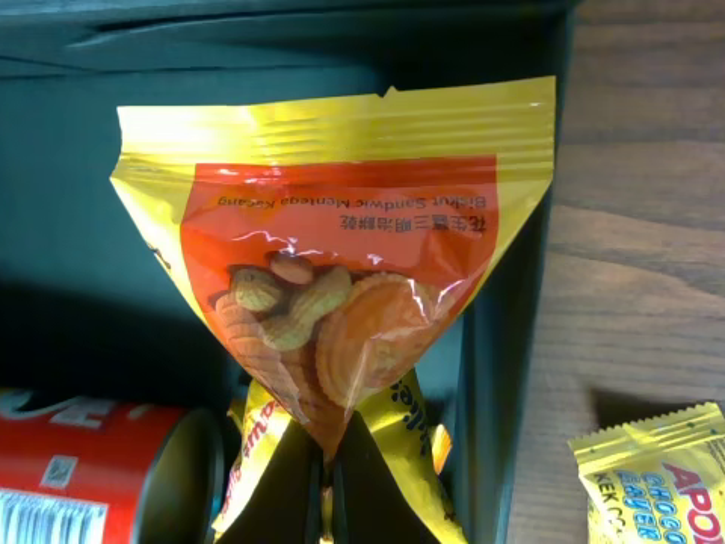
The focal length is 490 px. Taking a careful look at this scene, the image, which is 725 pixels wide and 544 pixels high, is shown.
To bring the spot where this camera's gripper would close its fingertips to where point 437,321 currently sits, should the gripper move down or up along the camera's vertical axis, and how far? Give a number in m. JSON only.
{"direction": "up", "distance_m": 0.026}

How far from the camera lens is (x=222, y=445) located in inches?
7.38

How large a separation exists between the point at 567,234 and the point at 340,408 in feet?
0.358

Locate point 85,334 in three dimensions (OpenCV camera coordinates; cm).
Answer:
(-11.0, 2.5, 18.4)

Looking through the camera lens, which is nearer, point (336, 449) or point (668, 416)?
point (336, 449)

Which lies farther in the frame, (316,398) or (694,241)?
(694,241)

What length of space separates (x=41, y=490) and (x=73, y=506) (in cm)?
1.2

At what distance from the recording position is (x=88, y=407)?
0.515ft

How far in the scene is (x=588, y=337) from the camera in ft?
0.556

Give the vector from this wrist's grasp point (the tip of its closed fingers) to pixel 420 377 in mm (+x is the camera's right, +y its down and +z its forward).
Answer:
(29, 3, 82)

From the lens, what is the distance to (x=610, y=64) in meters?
0.144

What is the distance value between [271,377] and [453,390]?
0.109m

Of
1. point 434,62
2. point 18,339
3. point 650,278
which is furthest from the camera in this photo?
point 18,339

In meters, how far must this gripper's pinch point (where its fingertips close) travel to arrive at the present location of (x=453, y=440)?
0.100

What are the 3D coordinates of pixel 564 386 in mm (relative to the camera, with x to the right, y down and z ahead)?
(69, 39, 175)

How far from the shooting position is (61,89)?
15.6cm

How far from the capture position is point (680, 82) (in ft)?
0.473

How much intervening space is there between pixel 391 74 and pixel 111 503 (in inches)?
5.82

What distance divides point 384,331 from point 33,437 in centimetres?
12.9

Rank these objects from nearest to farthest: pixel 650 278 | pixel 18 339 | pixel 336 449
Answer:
1. pixel 336 449
2. pixel 650 278
3. pixel 18 339

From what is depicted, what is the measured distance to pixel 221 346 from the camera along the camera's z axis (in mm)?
180

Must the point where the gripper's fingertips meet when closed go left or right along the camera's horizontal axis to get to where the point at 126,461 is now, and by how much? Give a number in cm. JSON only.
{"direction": "left", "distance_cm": 6.1}

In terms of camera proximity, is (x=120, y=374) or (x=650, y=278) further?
(x=120, y=374)

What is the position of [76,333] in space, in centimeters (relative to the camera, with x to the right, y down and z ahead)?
(-11.4, 2.4, 18.5)

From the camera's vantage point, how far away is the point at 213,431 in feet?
0.588

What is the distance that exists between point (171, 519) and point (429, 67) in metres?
0.160

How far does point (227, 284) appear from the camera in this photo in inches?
3.27
